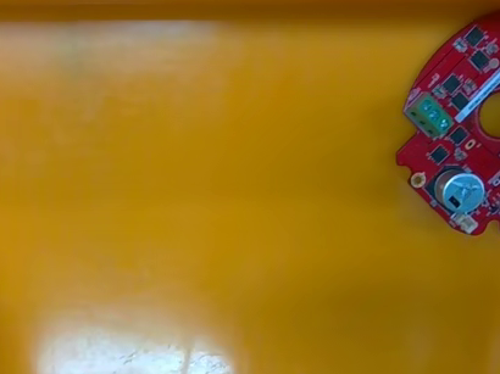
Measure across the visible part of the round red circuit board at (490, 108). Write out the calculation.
Physical size ≈ 8.2 cm
Endpoints: (490, 14), (490, 221)
Size in pixels = 221 - 14 = 207 px
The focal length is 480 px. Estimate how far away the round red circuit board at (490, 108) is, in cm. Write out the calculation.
Distance = focal length × physical size / size in pixels = 480 × 8.2 / 207 = 19.0 cm
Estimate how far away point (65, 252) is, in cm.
21.4
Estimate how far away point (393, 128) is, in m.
0.201
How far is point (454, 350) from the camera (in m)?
0.247
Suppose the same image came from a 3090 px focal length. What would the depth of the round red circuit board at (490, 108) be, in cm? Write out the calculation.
Distance = focal length × physical size / size in pixels = 3090 × 8.2 / 207 = 122.4 cm
